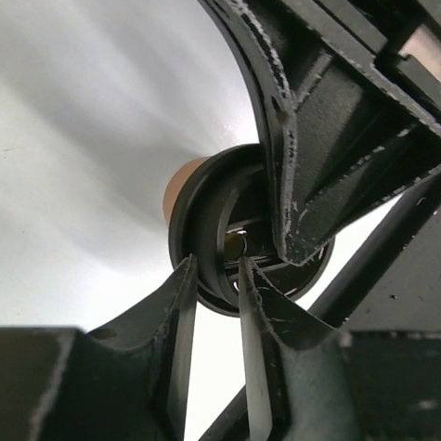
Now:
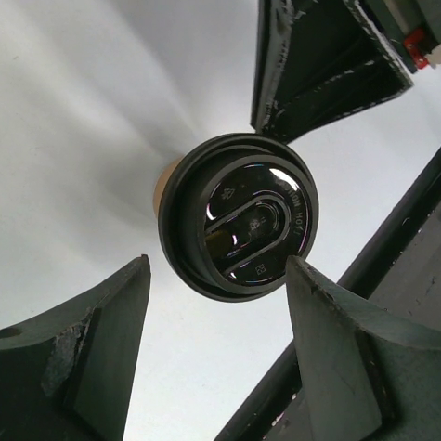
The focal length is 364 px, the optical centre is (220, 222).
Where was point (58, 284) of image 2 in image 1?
[43, 286]
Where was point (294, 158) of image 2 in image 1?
moved
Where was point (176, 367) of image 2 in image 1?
hidden
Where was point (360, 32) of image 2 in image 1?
moved
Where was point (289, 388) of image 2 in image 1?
hidden
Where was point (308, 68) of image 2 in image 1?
moved
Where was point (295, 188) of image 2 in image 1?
moved
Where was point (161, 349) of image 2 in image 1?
hidden
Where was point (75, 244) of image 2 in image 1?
[58, 246]
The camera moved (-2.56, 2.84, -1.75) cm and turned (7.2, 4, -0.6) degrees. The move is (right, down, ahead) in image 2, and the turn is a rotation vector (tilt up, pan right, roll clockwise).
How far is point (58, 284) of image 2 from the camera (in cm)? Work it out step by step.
Same point in image 1: (43, 286)
Lens distortion: small
With the camera's turn undone = (43, 286) rotated by (-7.2, -4, 0.6) degrees = (3, 336)
Shift in x = 3 - 58 = -55 px
Pixels from centre = 3 - 220 = -217 px
Depth = (focal length * move right - pixels from centre * move ahead) / shift = (364 * (-2.56) - (-217) * (-1.75)) / (-55) = (-931.84 - 379.75) / (-55) = -1311.59 / (-55) = 23.8 cm
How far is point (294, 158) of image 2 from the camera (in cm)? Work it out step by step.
Same point in image 1: it moved, so can't triangulate
Depth ~ 18.1 cm
